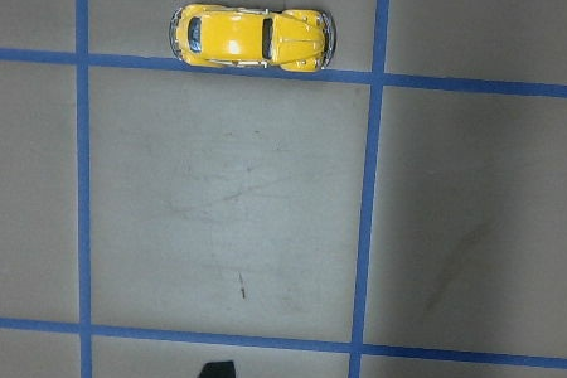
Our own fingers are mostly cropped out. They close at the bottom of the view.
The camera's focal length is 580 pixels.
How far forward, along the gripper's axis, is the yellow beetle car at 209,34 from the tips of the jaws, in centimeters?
About 28.5 cm along the axis.
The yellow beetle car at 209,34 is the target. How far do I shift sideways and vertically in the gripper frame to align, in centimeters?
Shift 13.0 cm left and 12.0 cm up.
